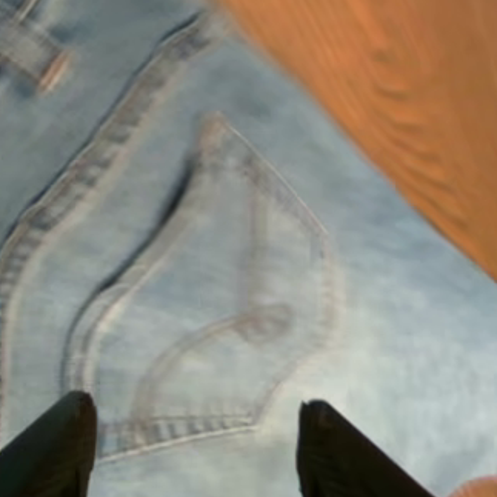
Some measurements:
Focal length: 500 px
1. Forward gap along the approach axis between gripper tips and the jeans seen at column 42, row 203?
7.8 cm
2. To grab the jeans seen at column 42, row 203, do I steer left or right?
left
